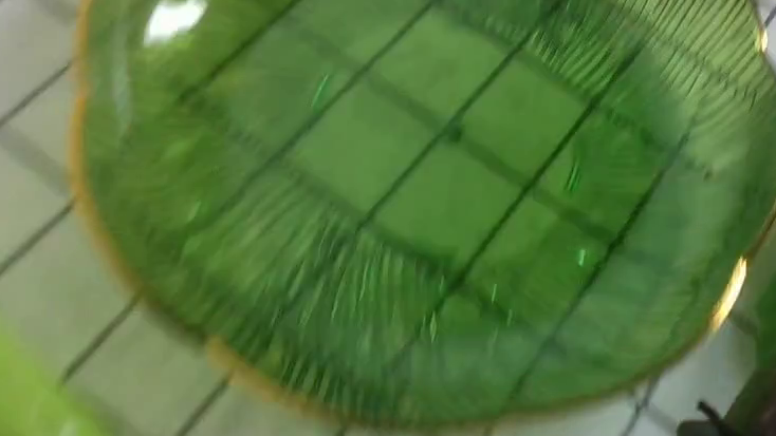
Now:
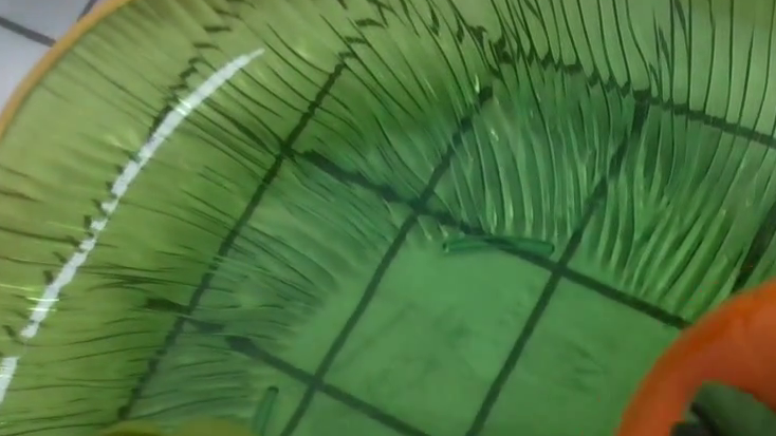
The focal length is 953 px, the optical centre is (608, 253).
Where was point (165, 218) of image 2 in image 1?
out of view
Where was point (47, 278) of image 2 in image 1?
out of view
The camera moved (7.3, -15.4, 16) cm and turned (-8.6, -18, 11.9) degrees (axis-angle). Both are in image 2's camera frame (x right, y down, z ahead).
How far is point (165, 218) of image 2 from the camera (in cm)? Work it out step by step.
Same point in image 1: out of view, so can't triangulate
Depth by eye ≈ 23.9 cm
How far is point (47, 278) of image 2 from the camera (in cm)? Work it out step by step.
Same point in image 1: out of view, so can't triangulate
Depth by eye ≈ 22.7 cm
